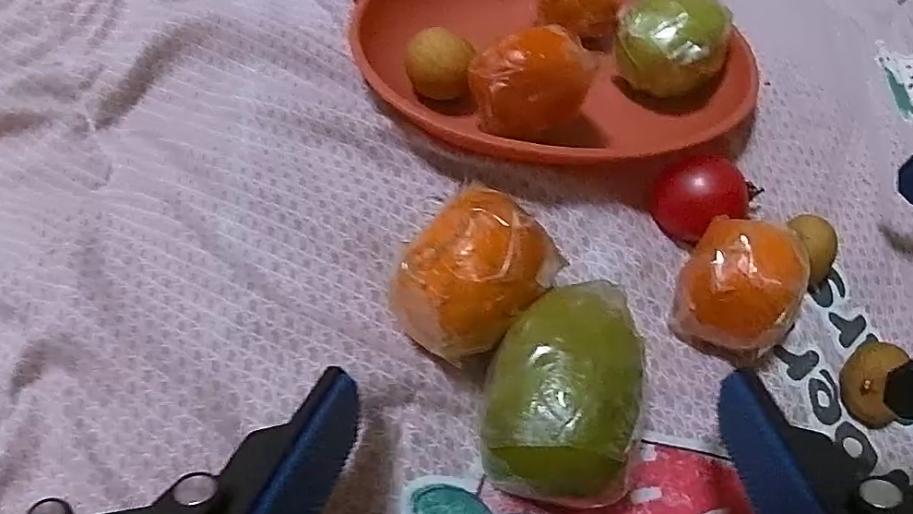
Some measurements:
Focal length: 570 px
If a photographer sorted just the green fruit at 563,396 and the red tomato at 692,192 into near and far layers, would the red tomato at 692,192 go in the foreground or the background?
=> The background.
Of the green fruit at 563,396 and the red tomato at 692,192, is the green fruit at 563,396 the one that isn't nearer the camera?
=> No.
